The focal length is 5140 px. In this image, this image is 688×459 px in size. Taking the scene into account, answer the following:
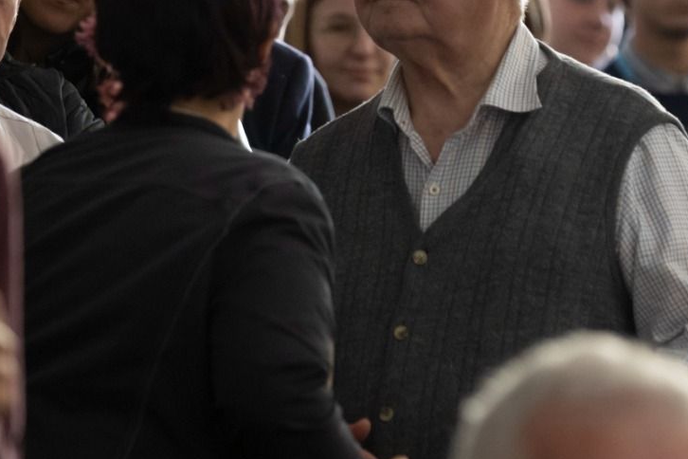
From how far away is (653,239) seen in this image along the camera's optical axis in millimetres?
7992

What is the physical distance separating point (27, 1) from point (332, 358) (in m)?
3.23

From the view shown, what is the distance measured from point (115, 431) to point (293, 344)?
25 centimetres

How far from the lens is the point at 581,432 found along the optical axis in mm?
4983

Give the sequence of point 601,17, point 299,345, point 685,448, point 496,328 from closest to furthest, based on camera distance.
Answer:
point 685,448 < point 299,345 < point 496,328 < point 601,17

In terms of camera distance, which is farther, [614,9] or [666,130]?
[614,9]

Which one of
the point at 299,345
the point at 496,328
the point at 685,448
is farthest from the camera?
the point at 496,328

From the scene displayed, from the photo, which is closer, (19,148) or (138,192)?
(138,192)

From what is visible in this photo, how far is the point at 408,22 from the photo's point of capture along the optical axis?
8404 mm

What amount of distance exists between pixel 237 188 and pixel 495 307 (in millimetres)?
1678

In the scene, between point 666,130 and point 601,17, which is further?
point 601,17

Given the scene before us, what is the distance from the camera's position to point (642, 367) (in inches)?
201

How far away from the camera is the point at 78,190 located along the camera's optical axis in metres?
6.46

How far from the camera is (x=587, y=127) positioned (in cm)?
817

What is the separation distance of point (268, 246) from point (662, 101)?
6.24 meters

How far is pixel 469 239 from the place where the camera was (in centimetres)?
806

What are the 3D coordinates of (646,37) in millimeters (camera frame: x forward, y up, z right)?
(12696, 474, 748)

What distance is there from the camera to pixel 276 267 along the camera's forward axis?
20.5ft

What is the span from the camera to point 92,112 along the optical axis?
9.34 metres

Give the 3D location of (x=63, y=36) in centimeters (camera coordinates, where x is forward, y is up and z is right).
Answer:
(959, 36, -52)

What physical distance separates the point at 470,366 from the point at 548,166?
1.35 feet

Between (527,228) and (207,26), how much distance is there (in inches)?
62.9

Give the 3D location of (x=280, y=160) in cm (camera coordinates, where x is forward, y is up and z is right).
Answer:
(648, 9, -8)
